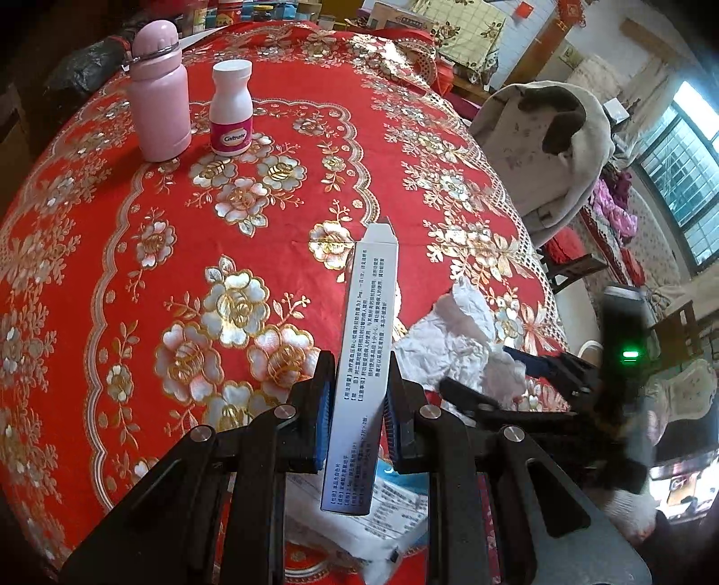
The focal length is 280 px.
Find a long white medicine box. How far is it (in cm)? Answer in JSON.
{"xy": [366, 342], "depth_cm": 9.6}
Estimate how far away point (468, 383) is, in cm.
20.7
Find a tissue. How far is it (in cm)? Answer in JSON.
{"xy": [454, 333], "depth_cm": 23.5}
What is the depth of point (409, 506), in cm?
12.7
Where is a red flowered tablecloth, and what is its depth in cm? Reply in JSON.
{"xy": [180, 252], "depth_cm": 20.2}
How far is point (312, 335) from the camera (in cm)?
20.8
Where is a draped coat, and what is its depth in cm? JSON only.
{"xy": [548, 149], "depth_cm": 55.5}
